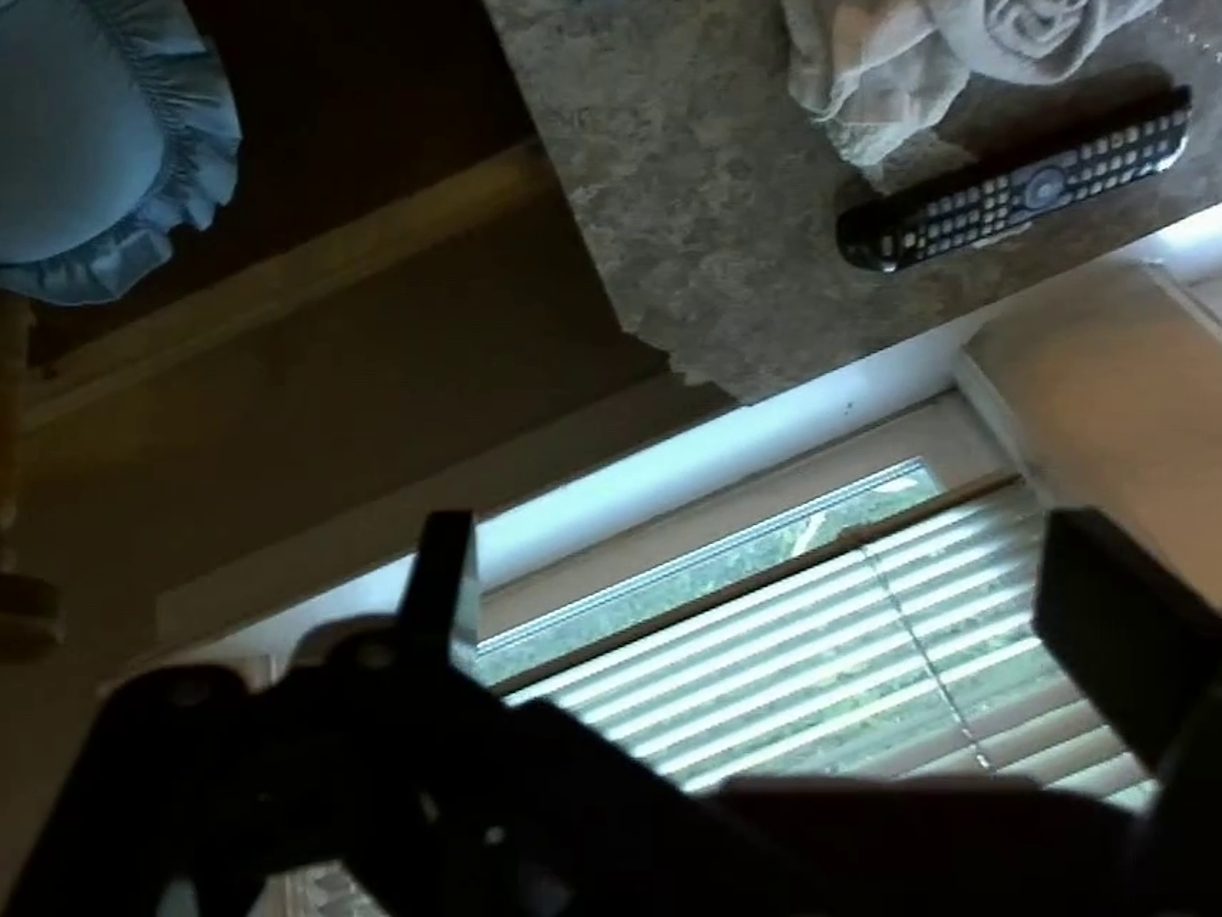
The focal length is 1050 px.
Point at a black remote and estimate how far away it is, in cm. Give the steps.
Position in the image: (978, 204)
Edge pixels: (842, 254), (1188, 126)
Apparent size = √((1188 − 842)² + (254 − 126)²) = 369 px
Real size ≈ 21.3 cm
Depth = focal length × real size / apparent size = 1050 × 21.3 / 369 = 60.6 cm
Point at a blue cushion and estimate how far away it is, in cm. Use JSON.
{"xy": [27, 147], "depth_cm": 57.5}
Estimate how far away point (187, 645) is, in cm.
89.5
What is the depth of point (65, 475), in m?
1.134
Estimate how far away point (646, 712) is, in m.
0.823
